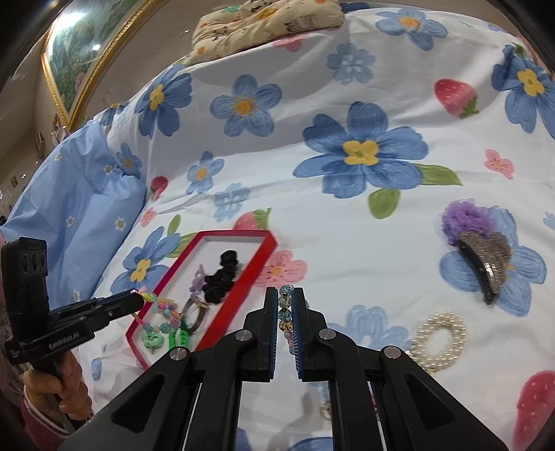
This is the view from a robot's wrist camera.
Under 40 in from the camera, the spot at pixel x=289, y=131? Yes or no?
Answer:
yes
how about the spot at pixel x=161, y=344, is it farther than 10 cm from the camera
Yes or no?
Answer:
yes
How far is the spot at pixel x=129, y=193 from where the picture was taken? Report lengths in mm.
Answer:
The spot at pixel x=129, y=193 sits about 649 mm away.
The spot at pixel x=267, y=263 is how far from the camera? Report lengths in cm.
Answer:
The depth is 32.6 cm.
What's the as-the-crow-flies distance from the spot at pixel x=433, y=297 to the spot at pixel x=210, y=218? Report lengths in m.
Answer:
Roughly 0.482 m in a straight line.
